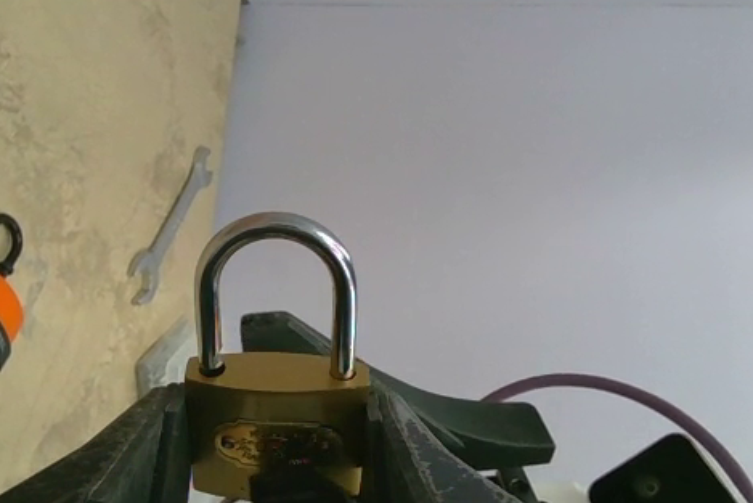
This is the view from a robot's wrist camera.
Sorting the hook and the brass padlock by pixel row counted from the top, smallest first, which ends up first in the list: the brass padlock or the hook? -> the hook
If you spun the picture half a turn, which of the hook or the brass padlock would sit lower in the frame? -> the hook
In a horizontally flipped copy of this image, which side of the hook would the brass padlock be on, right or left? -> left
In a depth map where nearer surfaces are rendered brighter, which of the brass padlock or the hook would appear darker? -> the hook
If I put my fingers on the left side of the hook, from the camera's view, are they between the hook and the brass padlock? -> no
